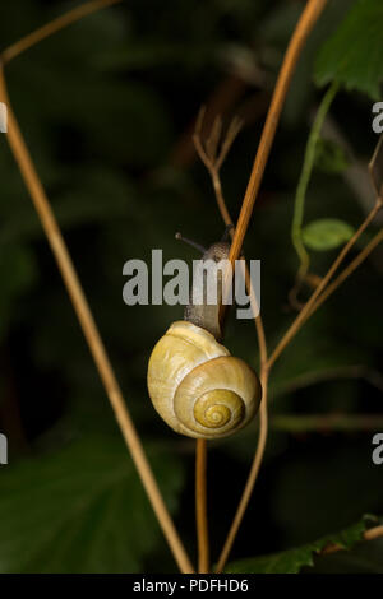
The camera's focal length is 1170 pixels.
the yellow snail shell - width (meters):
0.02
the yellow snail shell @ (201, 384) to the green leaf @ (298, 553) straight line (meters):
0.05
